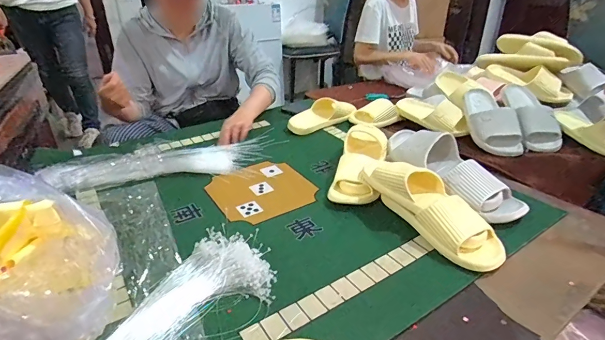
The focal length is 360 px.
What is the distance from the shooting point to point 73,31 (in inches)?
86.17

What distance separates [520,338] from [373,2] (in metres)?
1.558

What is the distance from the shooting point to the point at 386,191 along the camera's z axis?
2.290 ft

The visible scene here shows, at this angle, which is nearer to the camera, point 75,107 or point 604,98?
point 604,98

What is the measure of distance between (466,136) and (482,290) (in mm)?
577

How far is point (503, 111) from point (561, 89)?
0.417 meters

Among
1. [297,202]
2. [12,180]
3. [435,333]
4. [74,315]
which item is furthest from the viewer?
[297,202]

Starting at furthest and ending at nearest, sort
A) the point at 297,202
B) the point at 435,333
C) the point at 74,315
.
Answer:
the point at 297,202, the point at 435,333, the point at 74,315

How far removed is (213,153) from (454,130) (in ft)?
2.232

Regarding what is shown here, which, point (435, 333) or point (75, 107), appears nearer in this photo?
point (435, 333)

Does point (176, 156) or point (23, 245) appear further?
point (176, 156)

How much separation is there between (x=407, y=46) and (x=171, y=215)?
5.229 ft

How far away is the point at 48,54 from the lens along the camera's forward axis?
2246mm

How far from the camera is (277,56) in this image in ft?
8.761

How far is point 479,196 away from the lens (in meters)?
0.706

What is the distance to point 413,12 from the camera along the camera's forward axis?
1846 mm

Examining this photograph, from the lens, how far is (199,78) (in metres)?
1.300

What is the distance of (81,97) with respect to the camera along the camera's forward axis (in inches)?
94.55

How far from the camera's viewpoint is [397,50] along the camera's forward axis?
1.833m

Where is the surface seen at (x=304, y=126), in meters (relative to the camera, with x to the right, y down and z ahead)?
(0.007, -0.133, 1.096)

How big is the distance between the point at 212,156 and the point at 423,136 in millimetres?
513

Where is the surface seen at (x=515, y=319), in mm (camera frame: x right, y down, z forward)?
(300, 210, 509)

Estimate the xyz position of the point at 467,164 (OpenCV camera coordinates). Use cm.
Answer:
(34.8, -1.3, 76.0)
